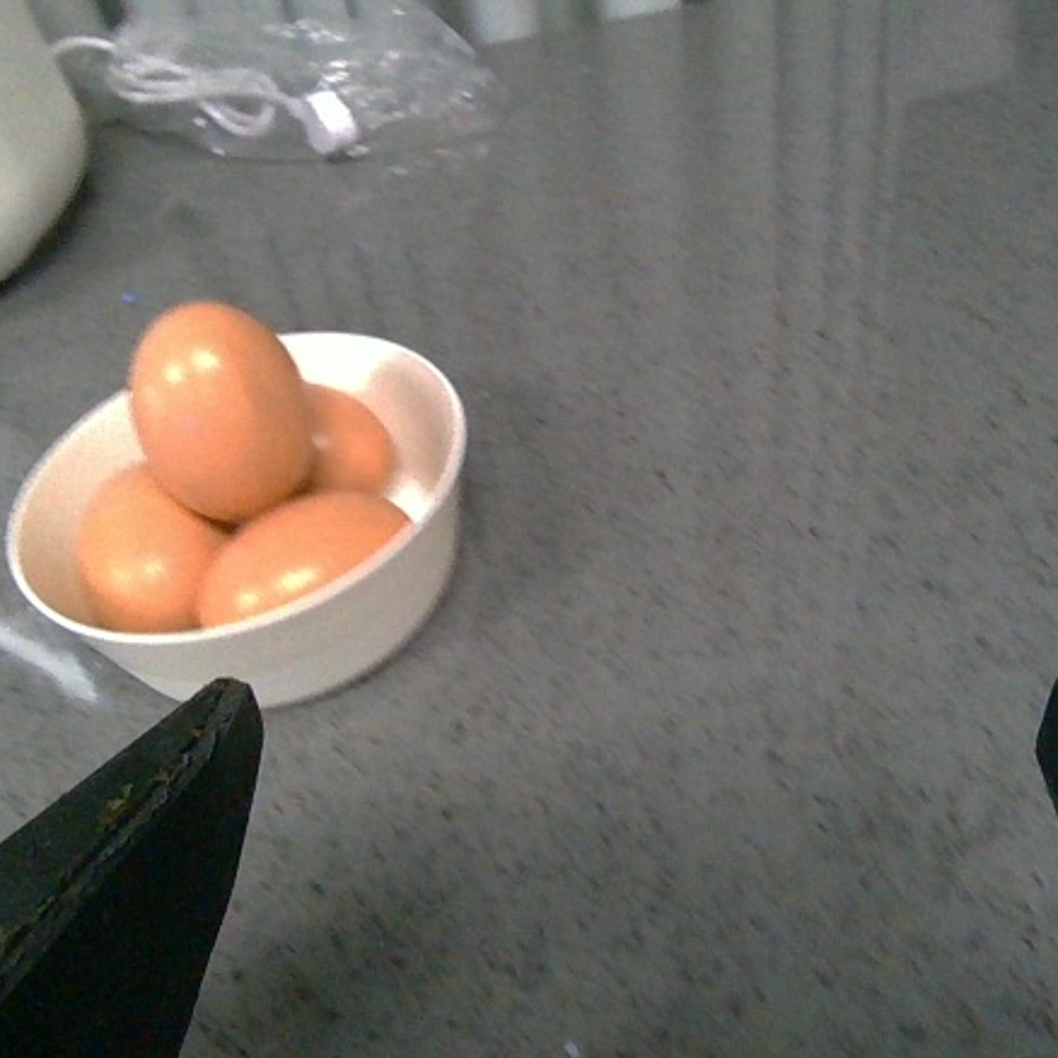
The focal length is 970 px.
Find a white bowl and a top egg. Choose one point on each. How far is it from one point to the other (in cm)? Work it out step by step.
White bowl: at (293, 653), depth ~ 22.1 cm
Top egg: at (218, 394), depth ~ 22.5 cm
Gap across the image ~ 6.3 cm
Depth gap = 22.5 - 22.1 = 0.4 cm
Distance = sqrt(gap across the image**2 + depth gap**2) = sqrt(6.3**2 + 0.4**2) = 6.3 cm
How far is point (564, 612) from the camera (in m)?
0.260
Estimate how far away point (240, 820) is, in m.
0.097
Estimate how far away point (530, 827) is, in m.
0.214
